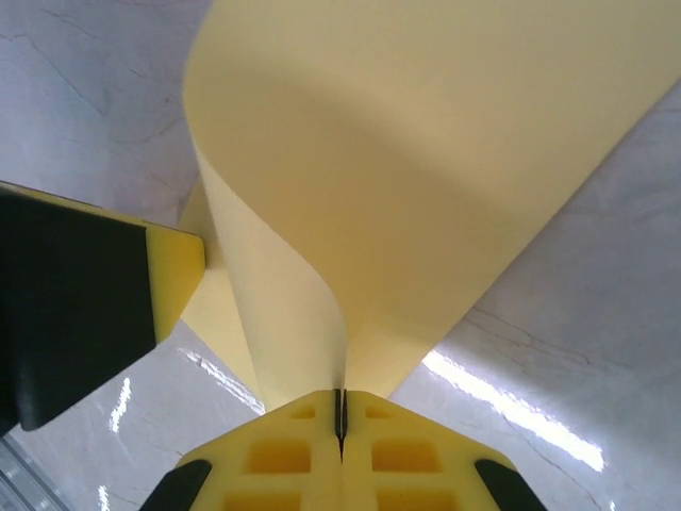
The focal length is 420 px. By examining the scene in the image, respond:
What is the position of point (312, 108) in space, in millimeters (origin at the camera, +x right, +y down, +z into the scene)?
(-7, -44, 124)

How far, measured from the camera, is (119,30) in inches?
6.20

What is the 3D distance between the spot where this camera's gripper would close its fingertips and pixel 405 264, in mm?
45

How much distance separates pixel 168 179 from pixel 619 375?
0.155 meters

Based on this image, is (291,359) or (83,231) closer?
(83,231)

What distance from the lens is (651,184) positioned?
0.295ft

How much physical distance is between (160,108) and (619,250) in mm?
153

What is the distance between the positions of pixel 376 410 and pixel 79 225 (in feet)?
0.268

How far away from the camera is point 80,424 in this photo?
221mm

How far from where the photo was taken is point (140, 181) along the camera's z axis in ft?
0.545

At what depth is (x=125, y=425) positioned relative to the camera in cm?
20.1

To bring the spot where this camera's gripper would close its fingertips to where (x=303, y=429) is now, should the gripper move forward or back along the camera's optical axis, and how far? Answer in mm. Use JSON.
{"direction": "back", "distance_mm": 20}

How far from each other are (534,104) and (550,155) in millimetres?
13

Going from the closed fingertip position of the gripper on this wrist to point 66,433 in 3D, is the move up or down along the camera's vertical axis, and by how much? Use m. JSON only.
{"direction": "down", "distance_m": 0.063}

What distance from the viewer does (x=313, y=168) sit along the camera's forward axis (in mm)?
127

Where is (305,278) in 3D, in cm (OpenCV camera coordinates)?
(-0.9, 0.7, 13.4)

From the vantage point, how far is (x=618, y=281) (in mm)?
96

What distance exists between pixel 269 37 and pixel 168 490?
12.2cm

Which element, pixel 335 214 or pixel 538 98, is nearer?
pixel 538 98

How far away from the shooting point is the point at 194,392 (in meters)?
0.173

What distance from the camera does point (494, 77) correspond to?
0.330ft

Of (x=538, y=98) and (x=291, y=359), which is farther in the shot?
(x=291, y=359)

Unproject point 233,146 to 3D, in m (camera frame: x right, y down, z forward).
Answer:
(-0.034, -0.037, 0.141)

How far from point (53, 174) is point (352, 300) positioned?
160mm

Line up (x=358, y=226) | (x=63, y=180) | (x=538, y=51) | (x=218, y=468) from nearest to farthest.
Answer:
(x=218, y=468) → (x=538, y=51) → (x=358, y=226) → (x=63, y=180)

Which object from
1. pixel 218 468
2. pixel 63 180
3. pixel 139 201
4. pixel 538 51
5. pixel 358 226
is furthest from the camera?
pixel 63 180

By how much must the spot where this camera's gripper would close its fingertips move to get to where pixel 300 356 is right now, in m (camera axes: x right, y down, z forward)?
(-0.013, -0.002, 0.047)
